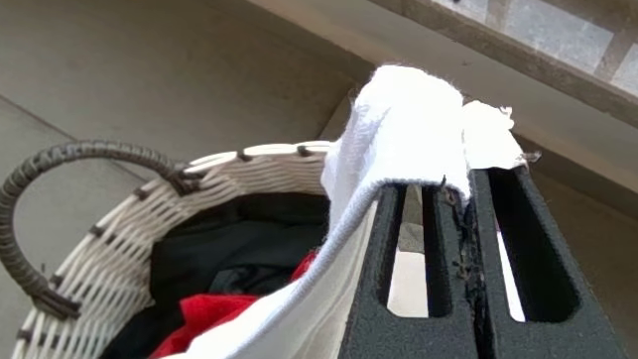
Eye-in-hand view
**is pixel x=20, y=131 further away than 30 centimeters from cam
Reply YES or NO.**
YES

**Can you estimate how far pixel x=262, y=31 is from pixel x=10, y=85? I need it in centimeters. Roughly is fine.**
Approximately 33 centimeters.

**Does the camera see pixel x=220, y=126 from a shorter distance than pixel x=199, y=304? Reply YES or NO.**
NO

